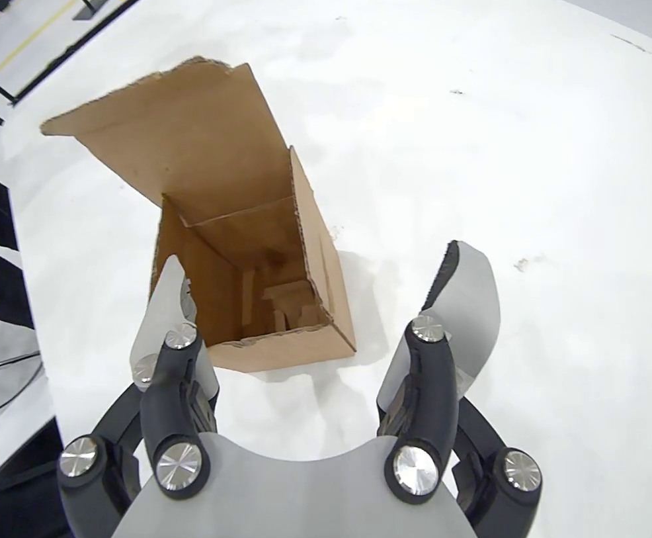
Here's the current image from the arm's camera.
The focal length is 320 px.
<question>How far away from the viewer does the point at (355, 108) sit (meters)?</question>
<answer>I'd estimate 0.287 meters.</answer>
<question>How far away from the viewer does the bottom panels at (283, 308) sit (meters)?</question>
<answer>I'd estimate 0.230 meters.</answer>
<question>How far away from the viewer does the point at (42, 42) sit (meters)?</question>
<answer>I'd estimate 1.849 meters.</answer>
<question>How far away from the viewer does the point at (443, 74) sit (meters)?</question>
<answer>I'd estimate 0.275 meters.</answer>
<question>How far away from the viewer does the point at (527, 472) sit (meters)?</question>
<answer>I'd estimate 0.072 meters.</answer>
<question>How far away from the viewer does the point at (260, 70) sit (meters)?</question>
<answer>I'd estimate 0.339 meters.</answer>
